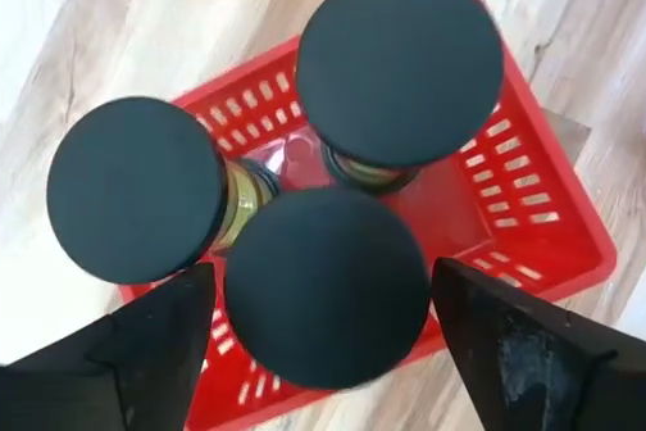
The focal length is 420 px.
### sideways offset the red bin at (545, 246) vs gripper
A. 8 centimeters left
B. 8 centimeters right
B

### How far forward must the end effector still travel before its fingertips draw level with the red bin at (545, 246)?
A. 4 centimeters
B. 30 centimeters
C. 15 centimeters
D. 7 centimeters
A

